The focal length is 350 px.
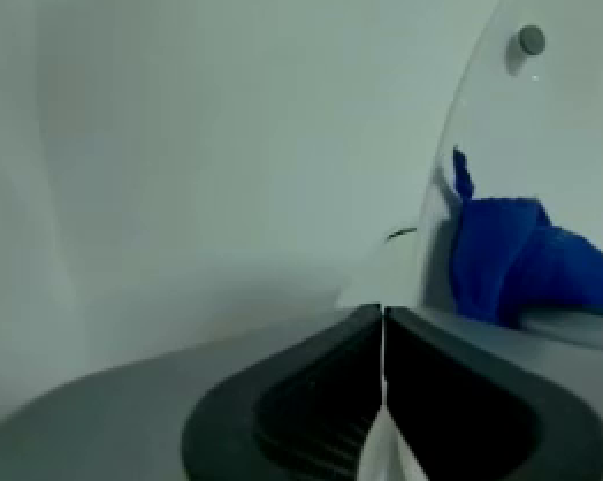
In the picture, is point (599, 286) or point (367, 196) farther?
point (367, 196)

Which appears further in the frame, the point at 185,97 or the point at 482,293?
the point at 185,97

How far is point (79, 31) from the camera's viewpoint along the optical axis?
0.345m

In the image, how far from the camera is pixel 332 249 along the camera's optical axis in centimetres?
50.1

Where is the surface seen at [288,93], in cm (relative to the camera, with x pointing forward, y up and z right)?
(39.1, 17.2, -2.0)

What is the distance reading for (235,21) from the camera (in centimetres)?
34.7

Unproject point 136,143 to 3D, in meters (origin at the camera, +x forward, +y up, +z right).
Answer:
(0.419, 0.110, -0.209)

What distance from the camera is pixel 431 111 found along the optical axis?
40.5cm

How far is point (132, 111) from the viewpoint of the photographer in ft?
1.307

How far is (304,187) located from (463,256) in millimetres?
327

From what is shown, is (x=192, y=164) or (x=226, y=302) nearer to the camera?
(x=192, y=164)

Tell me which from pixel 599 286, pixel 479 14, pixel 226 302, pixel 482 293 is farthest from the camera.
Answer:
pixel 226 302

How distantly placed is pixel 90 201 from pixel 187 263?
15.5 cm

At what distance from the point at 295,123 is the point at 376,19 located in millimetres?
162

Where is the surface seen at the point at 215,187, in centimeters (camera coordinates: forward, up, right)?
(45.2, 6.5, -11.2)

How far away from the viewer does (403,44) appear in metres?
0.360

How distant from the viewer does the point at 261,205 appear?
46.6 centimetres

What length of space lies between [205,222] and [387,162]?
0.255 metres

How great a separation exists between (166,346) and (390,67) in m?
0.548

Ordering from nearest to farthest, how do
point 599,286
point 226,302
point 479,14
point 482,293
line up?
1. point 599,286
2. point 482,293
3. point 479,14
4. point 226,302

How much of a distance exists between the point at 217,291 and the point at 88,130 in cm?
28.0

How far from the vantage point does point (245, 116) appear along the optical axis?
15.94 inches

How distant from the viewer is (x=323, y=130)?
0.416 metres
